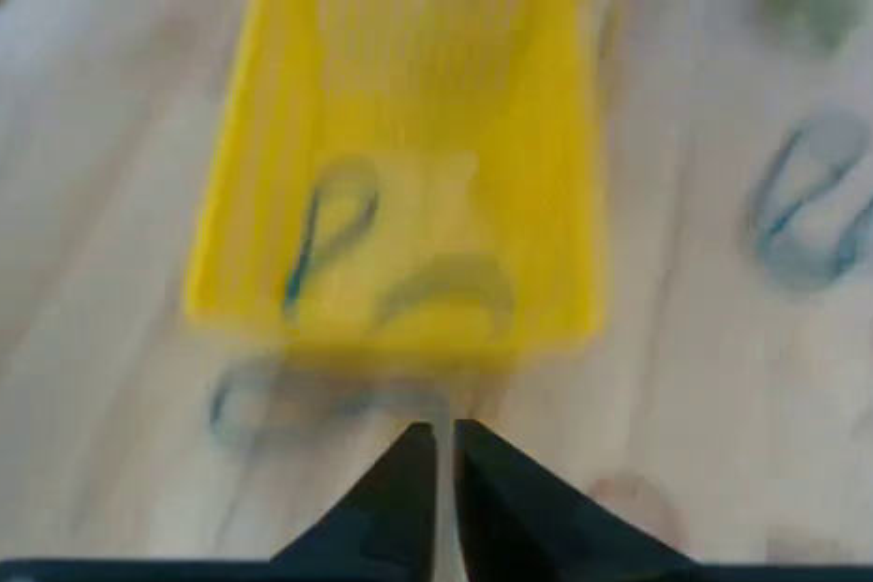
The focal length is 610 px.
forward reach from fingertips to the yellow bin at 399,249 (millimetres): 132
